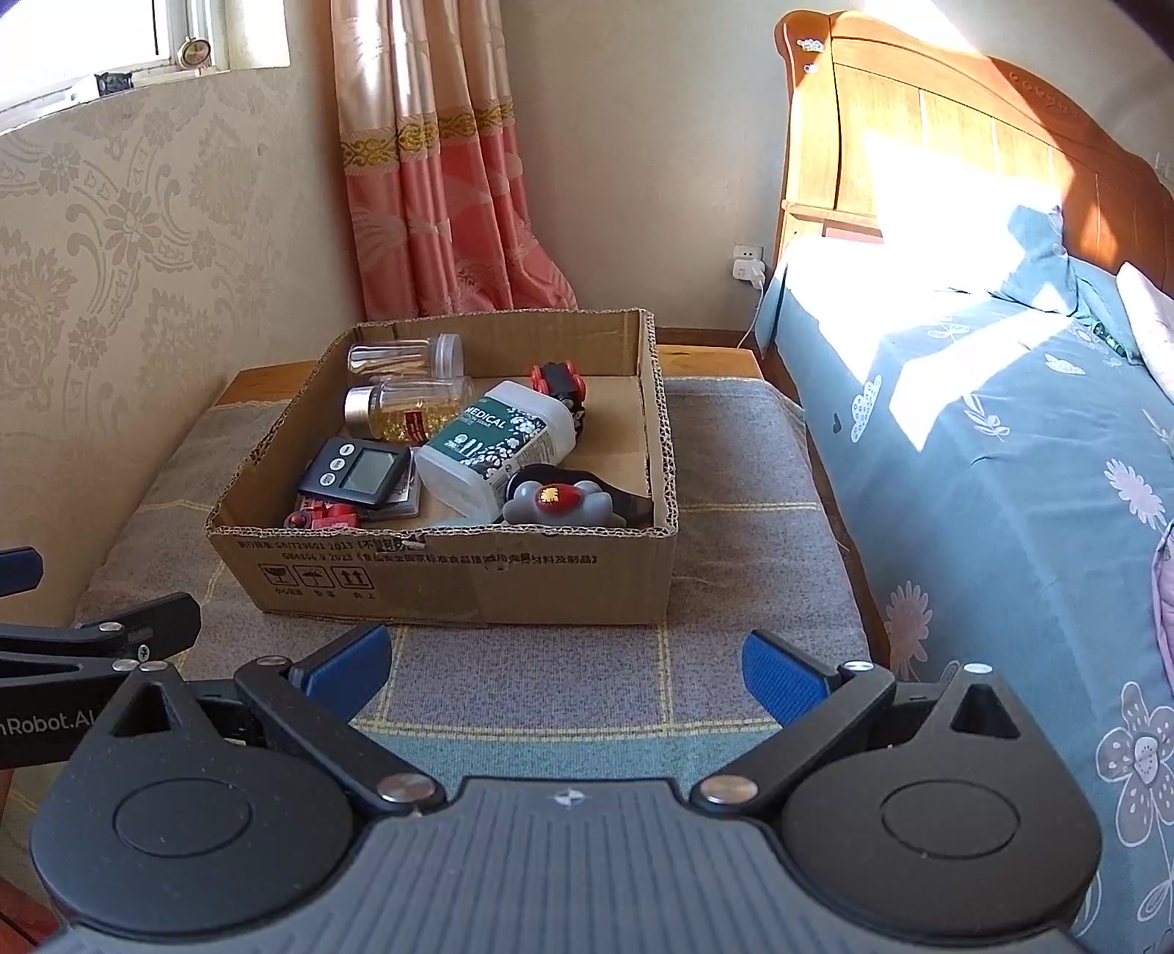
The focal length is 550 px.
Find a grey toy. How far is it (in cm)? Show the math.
Position in the image: (548, 505)
Endpoints: (507, 501), (613, 504)
Size in the image = sqrt((613 - 507)**2 + (504 - 501)**2) = 106 px
True size ~ 4.8 cm
Distance = focal length * true size / size in the image = 550 * 4.8 / 106 = 24.9 cm
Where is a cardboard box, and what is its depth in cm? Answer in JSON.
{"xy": [397, 571], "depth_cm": 26.3}
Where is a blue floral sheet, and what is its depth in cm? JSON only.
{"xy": [996, 455], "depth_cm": 55.1}
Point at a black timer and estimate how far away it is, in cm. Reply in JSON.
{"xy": [352, 472], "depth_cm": 34.1}
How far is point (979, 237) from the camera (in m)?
0.954
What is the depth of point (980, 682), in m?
0.071
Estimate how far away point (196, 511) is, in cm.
36.4
